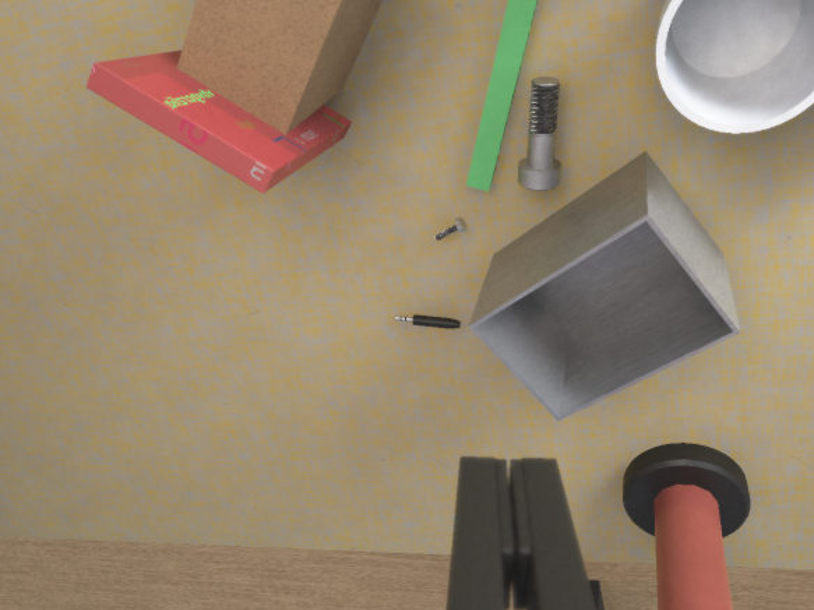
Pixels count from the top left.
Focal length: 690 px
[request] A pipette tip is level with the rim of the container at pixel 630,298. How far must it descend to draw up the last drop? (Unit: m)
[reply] 0.08 metres
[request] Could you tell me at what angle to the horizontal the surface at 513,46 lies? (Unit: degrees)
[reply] 0°
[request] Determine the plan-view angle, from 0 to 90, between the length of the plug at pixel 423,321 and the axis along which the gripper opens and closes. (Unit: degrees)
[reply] 2°
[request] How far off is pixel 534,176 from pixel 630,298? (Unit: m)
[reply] 0.11 metres
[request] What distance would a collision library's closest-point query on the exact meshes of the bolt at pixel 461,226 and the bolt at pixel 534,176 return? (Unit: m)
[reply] 0.05 metres
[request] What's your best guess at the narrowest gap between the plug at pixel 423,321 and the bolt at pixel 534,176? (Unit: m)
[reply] 0.12 metres
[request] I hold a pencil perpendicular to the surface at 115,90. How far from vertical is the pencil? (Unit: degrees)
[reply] 11°
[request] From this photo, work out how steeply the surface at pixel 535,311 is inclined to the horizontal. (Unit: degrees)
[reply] 89°
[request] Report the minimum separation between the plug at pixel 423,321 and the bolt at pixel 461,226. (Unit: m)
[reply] 0.06 metres
